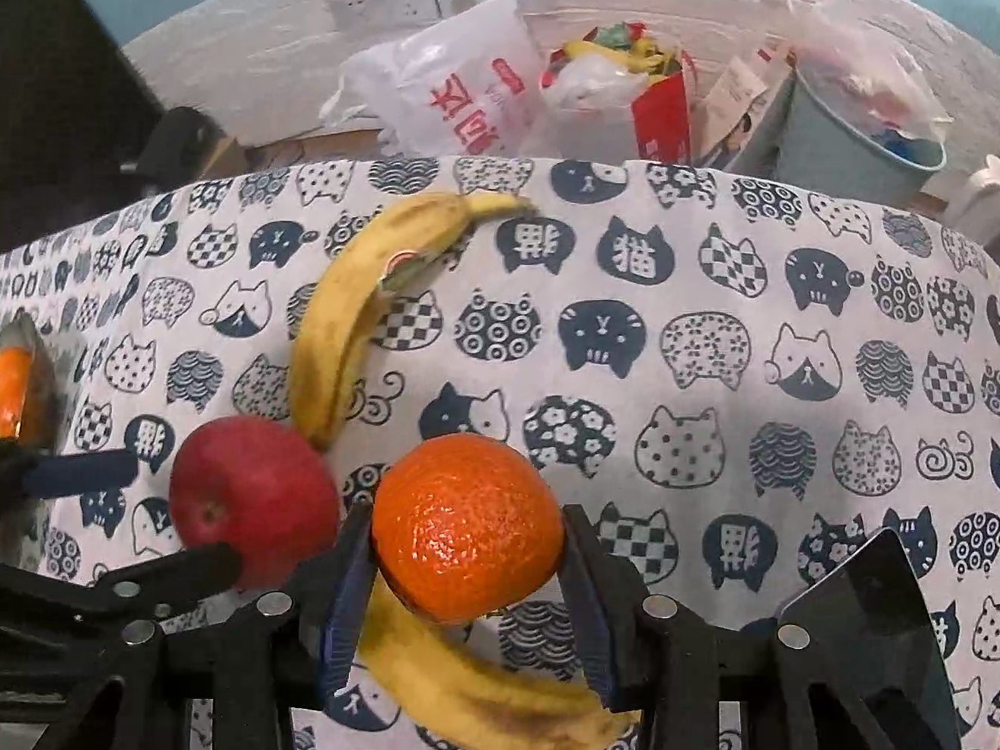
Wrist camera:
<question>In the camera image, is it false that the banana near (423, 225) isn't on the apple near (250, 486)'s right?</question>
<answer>yes</answer>
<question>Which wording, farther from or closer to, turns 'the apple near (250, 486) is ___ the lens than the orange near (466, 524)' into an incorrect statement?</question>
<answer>closer to</answer>
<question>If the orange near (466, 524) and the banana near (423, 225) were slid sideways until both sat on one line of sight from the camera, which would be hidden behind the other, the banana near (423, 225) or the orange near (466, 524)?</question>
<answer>the banana</answer>
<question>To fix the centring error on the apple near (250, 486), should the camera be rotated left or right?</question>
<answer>left</answer>
